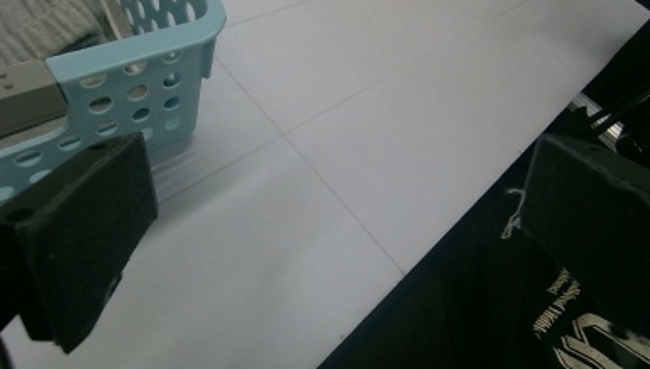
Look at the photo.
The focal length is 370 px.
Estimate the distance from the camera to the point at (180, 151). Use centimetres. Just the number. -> 19.7
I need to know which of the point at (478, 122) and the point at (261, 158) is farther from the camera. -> point at (478, 122)
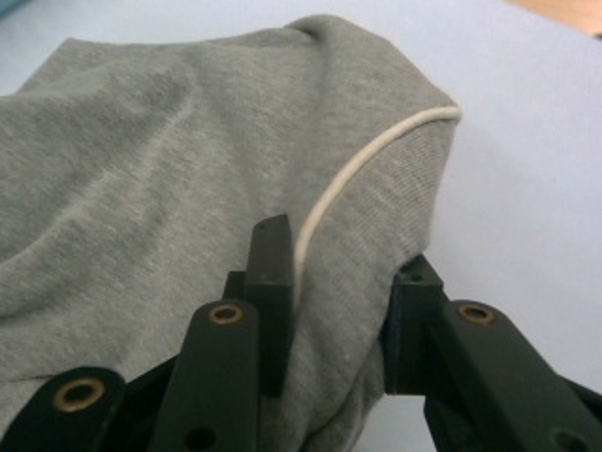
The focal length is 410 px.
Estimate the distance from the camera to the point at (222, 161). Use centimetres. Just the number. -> 16.6
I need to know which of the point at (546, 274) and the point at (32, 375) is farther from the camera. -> point at (546, 274)
